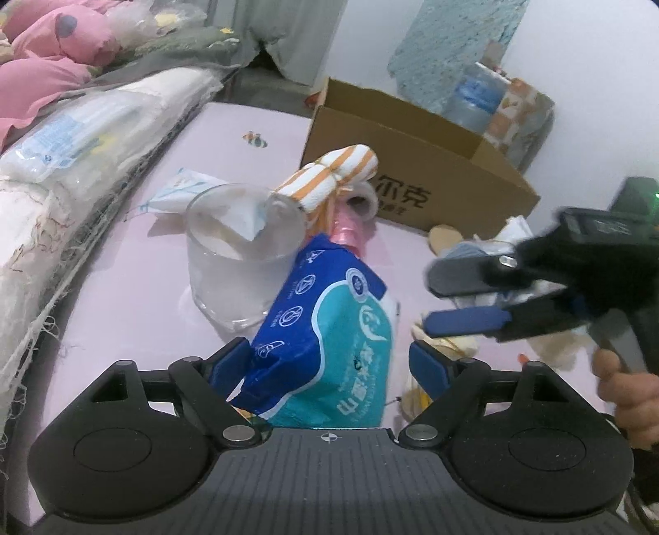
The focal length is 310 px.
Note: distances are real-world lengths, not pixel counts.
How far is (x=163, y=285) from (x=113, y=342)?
0.202 ft

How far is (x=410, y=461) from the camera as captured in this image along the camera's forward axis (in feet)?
0.169

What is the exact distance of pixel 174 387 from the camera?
0.265 feet

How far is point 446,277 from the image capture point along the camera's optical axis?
0.415 feet

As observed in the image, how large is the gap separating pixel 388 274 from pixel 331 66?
2.637 m

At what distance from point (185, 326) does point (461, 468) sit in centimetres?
20.1

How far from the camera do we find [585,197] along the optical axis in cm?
73.6

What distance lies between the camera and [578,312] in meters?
0.139

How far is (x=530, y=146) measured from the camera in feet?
3.156

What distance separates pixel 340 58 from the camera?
219.0 centimetres

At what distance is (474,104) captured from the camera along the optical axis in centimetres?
101.5

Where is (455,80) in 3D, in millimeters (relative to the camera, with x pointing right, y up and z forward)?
(710, 1094, 1420)

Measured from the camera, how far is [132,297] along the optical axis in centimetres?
19.9

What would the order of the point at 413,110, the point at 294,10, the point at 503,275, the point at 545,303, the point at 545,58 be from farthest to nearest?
the point at 294,10 → the point at 545,58 → the point at 413,110 → the point at 545,303 → the point at 503,275

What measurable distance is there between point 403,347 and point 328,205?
5.17 inches

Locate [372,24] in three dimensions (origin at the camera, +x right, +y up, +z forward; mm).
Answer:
(336, 2033, 1922)

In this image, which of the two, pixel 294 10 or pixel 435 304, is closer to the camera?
pixel 435 304

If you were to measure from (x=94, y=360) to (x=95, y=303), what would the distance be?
4.9cm

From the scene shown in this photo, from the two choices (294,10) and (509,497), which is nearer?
(509,497)

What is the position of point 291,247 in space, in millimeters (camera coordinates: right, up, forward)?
(-23, 14, 180)

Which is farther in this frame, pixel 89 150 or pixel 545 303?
pixel 89 150

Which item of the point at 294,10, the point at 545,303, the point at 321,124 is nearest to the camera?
the point at 545,303

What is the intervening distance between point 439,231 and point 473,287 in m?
0.259
